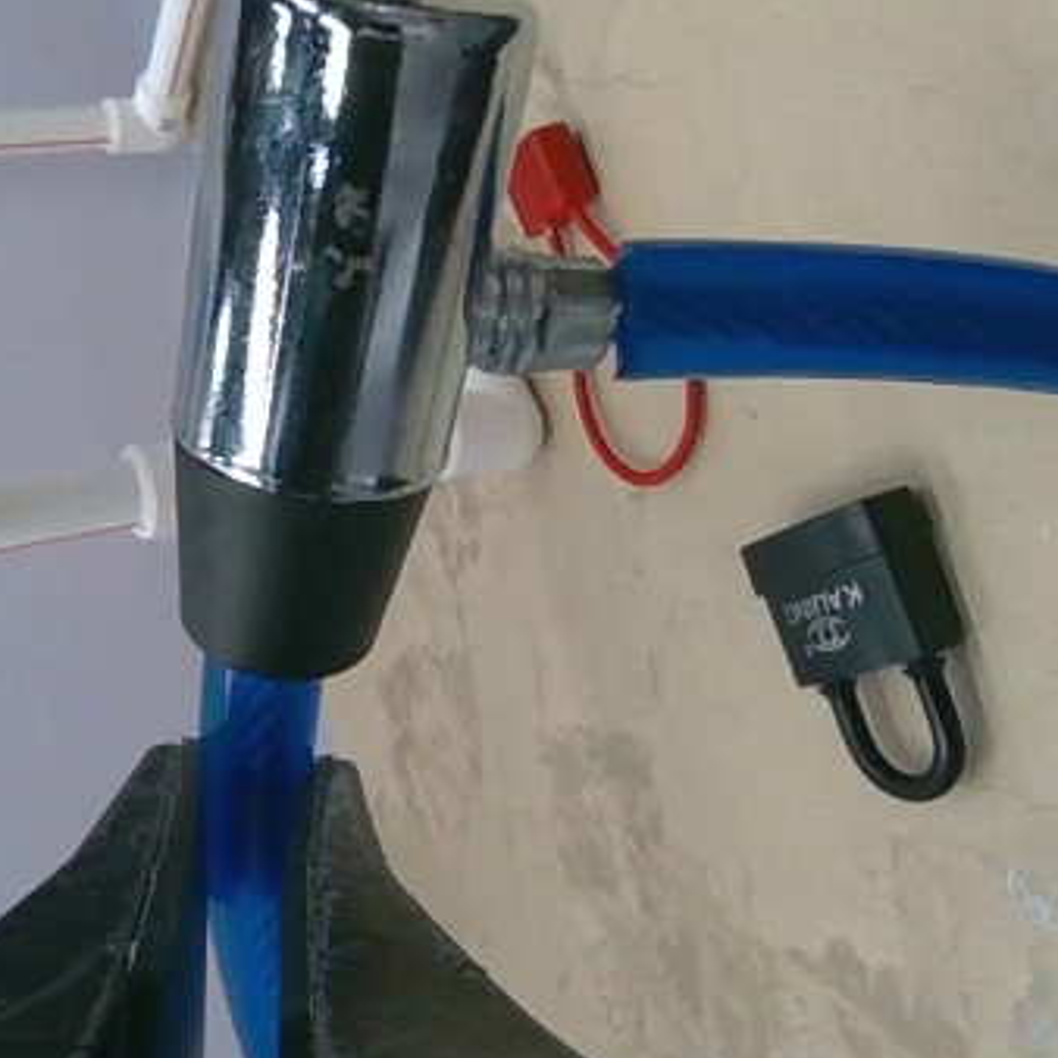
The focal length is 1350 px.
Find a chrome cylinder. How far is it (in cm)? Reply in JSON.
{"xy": [367, 82], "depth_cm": 9.1}
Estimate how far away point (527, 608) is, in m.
0.585
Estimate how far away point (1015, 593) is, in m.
0.364
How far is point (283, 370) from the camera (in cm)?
10.2
